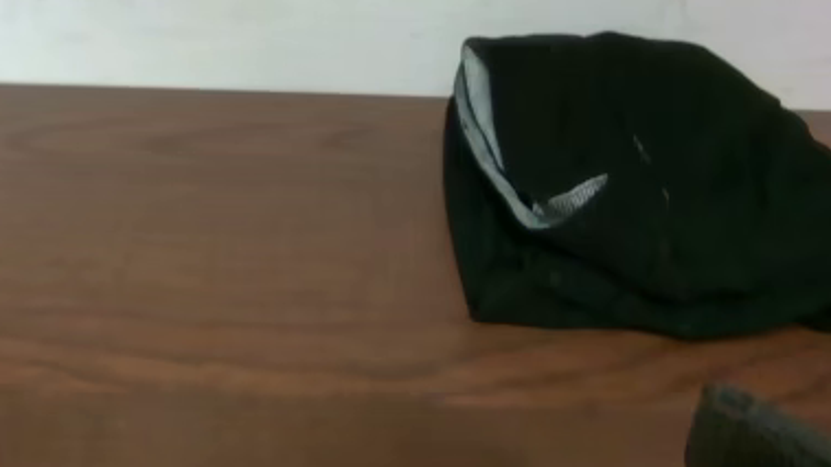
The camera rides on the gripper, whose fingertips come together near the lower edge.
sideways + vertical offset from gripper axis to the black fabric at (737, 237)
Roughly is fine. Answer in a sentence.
It's 22 cm to the right and 12 cm down in the gripper's frame.
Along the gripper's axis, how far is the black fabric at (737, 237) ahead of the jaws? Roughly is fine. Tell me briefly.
28 cm more.
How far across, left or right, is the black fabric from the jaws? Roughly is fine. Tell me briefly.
22 cm to the right.
